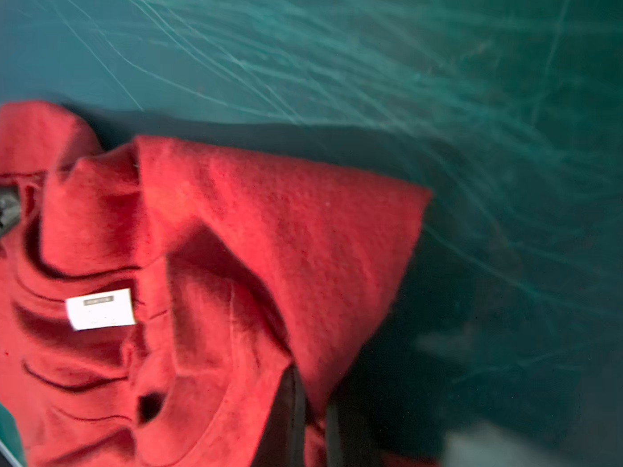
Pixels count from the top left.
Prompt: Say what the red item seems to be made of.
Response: It seems to be made of soft fabric.

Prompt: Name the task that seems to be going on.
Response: Handling or folding a garment

Prompt: What's the camera's distance to the white neck label seen at (101,309)?
Response: 124 mm.

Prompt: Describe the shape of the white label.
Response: Roughly rectangular

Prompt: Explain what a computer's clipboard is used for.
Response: It temporarily holds copied or cut content so it can be pasted elsewhere.

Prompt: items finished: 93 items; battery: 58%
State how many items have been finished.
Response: 93 items have been finished.

Prompt: Are the camera and the dark red t-shirt seen at (246,224) more than 200 mm apart?
Response: No.

Prompt: Let me know the depth of the spot at pixel (546,38).
Response: 71 mm.

Prompt: What's the depth to the spot at pixel (573,342)?
Response: 80 mm.

